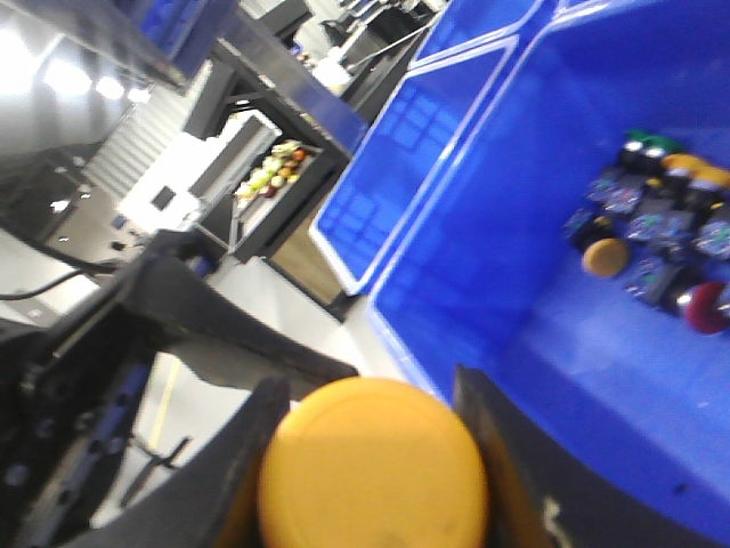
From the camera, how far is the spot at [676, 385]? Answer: From the lens, the spot at [676, 385] is about 41.0 centimetres away.
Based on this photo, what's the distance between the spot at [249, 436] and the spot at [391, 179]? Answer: The 3D distance between the spot at [249, 436] and the spot at [391, 179] comes to 87.4 centimetres.
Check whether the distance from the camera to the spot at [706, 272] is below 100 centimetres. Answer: Yes.
